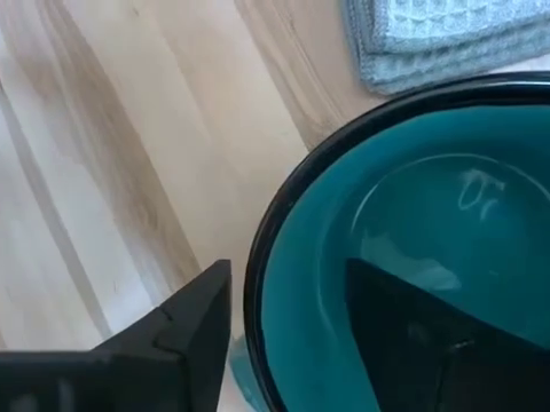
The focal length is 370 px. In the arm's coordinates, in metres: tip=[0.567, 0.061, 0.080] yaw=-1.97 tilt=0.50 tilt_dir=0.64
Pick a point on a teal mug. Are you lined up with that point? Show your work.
Teal mug: pixel (455, 190)
Spot straight below the gripper: (288, 271)
Error right in the picture: about 0.045 m
Error up in the picture: about 0.022 m
Picture right, in the arm's axes = (cos(yaw), sin(yaw)) = (cos(-1.97), sin(-1.97)) = (-0.389, -0.921)
Picture up, in the arm's axes = (-sin(yaw), cos(yaw)) = (0.921, -0.389)
Move = error right * picture right + error up * picture up = 0.045 * (-0.389, -0.921) + 0.022 * (0.921, -0.389) = (0.003, -0.050) m
New position = tip + move = (0.567, 0.061) + (0.003, -0.050) = (0.570, 0.011) m
Distance to move = sqrt(0.003^2 + (-0.050)^2) = 0.050 m
Lined up (within 0.02 m)? 0.050 >= 0.02, so no
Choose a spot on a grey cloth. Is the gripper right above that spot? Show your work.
Grey cloth: pixel (425, 41)
Spot straight below the gripper: (288, 271)
Error right in the picture: about 0.033 m
Error up in the picture: about 0.076 m
Picture right, in the arm's axes = (cos(yaw), sin(yaw)) = (cos(-1.97), sin(-1.97)) = (-0.389, -0.921)
Picture up, in the arm's axes = (-sin(yaw), cos(yaw)) = (0.921, -0.389)
Move = error right * picture right + error up * picture up = 0.033 * (-0.389, -0.921) + 0.076 * (0.921, -0.389) = (0.057, -0.060) m
New position = tip + move = (0.567, 0.061) + (0.057, -0.060) = (0.624, 0.001) m
Distance to move = sqrt(0.057^2 + (-0.060)^2) = 0.083 m
Lined up (within 0.02 m)? 0.083 >= 0.02, so no
